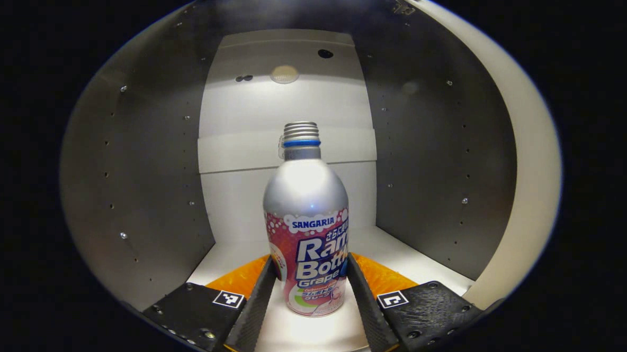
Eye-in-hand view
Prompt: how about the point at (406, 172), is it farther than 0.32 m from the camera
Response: no

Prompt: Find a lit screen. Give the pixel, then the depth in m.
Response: not in frame

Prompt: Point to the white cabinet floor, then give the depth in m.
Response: (403, 258), 0.192 m

